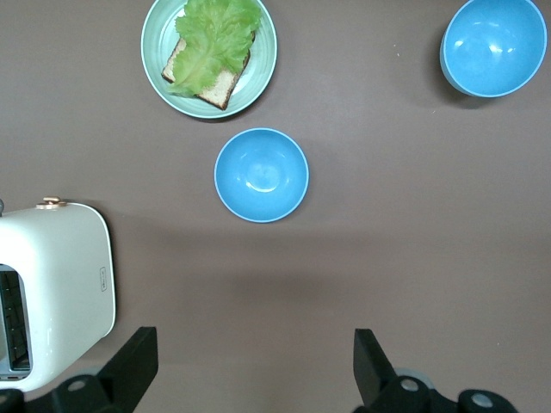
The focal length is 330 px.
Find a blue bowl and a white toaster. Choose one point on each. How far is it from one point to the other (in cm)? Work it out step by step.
Blue bowl: at (261, 168), depth ≈ 51.6 cm
White toaster: at (56, 262), depth ≈ 41.9 cm
Offset across the image ≈ 28.7 cm
Depth offset = 51.6 - 41.9 = 9.7 cm
Total distance = √(offset across the image² + depth offset²) = √(28.7² + 9.7²) = 30.3 cm
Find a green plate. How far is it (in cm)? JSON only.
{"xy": [159, 36], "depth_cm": 49.5}
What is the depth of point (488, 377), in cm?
55.8
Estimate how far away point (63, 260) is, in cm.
43.1
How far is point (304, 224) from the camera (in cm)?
53.5
